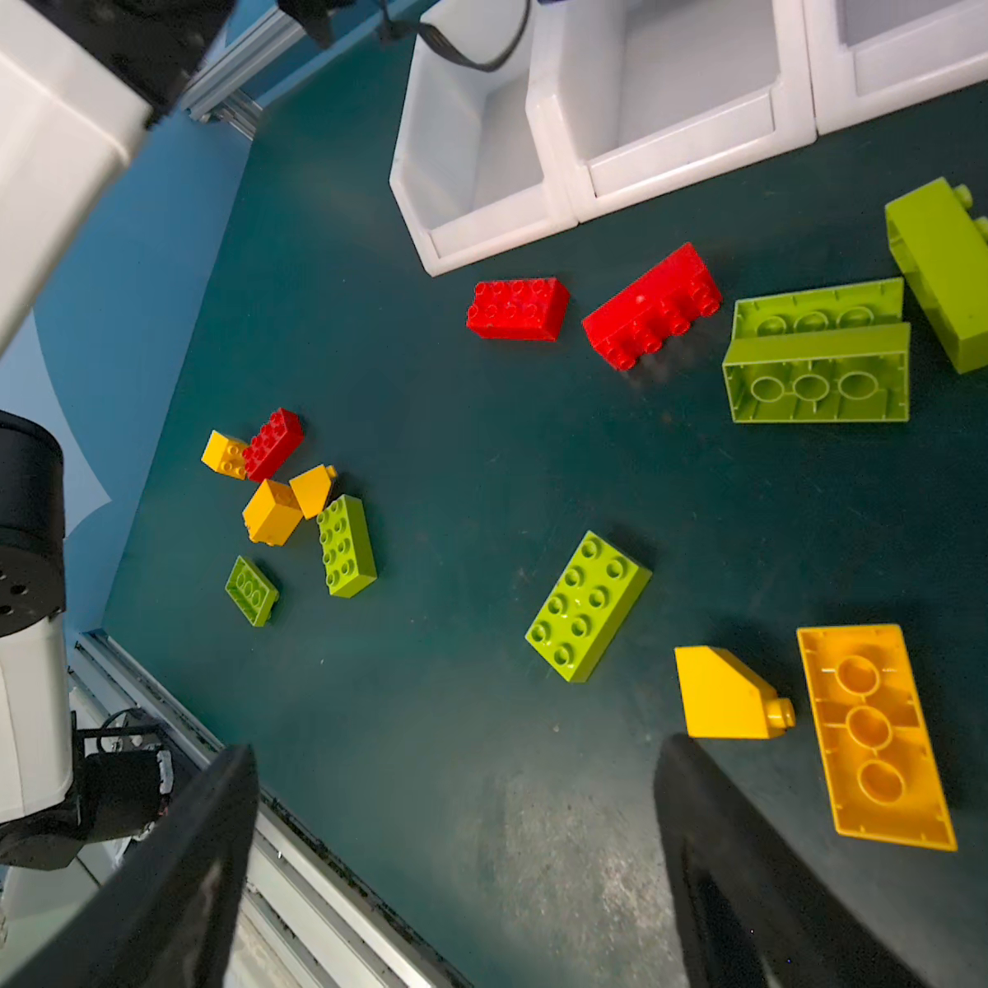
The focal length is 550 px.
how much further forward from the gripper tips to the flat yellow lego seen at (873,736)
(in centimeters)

Approximately 7.5 centimeters.

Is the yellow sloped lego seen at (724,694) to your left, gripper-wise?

No.

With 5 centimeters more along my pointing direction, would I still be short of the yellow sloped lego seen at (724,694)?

Yes.

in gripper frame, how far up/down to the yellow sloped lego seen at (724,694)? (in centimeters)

Down by 8.1 centimeters.

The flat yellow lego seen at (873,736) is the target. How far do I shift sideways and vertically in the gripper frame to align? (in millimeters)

Right by 150 millimeters; down by 76 millimeters.

